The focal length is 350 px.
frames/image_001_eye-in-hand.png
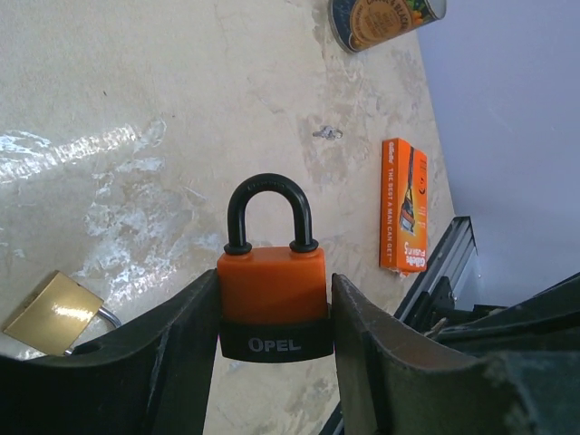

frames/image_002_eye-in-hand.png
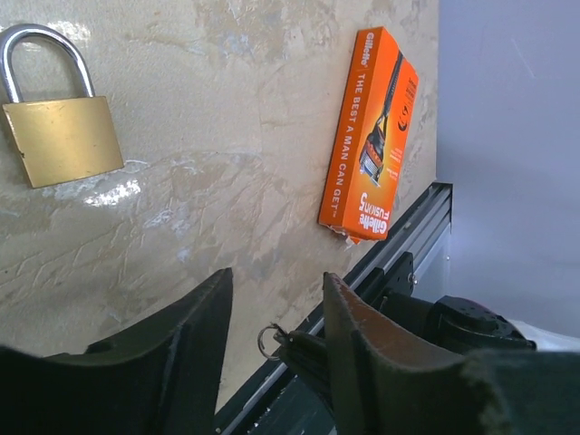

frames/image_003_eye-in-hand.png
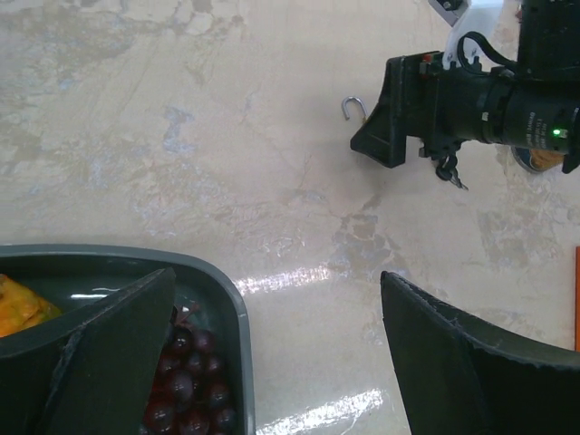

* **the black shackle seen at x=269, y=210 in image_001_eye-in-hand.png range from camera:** 32.3 centimetres
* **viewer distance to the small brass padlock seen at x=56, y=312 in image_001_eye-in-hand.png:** 18.5 centimetres
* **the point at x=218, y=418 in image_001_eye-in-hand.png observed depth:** 27.3 centimetres
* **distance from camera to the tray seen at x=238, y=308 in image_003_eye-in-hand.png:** 27.7 centimetres
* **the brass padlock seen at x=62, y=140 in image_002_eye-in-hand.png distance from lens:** 13.4 centimetres
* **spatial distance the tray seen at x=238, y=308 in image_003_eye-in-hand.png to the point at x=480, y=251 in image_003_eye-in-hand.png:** 33.7 centimetres
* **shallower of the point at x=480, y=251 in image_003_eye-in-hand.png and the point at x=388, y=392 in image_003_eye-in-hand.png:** the point at x=388, y=392 in image_003_eye-in-hand.png
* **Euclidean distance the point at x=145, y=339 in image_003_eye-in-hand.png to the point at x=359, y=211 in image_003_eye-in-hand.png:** 32.9 centimetres
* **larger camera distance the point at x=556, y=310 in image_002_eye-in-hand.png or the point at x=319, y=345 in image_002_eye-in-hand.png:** the point at x=556, y=310 in image_002_eye-in-hand.png
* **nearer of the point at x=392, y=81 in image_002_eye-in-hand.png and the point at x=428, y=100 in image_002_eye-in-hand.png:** the point at x=392, y=81 in image_002_eye-in-hand.png
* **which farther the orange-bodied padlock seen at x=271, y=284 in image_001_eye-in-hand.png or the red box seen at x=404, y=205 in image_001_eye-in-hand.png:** the red box
